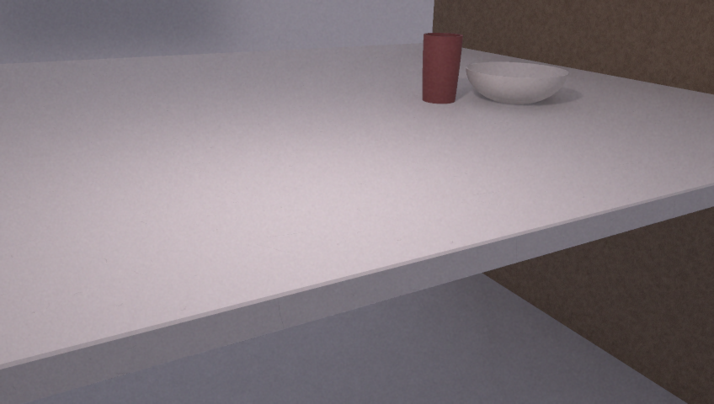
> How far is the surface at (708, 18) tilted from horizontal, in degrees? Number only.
90
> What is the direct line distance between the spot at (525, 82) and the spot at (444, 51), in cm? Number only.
13.8
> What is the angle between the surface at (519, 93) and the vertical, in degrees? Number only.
41
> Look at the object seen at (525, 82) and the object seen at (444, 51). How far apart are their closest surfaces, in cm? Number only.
1.7
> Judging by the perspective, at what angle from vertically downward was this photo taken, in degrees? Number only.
69
